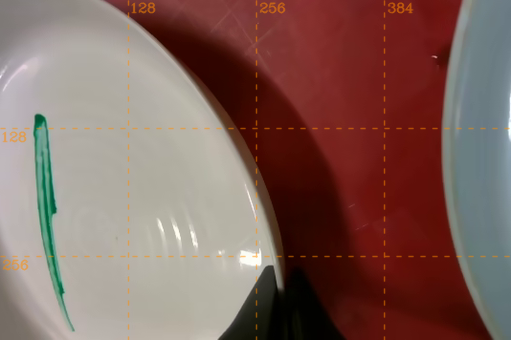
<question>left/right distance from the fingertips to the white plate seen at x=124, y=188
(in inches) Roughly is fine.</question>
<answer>2 to the left</answer>
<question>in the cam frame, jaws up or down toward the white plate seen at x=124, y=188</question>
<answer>up</answer>
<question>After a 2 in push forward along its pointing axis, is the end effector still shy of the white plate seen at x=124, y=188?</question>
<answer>No</answer>
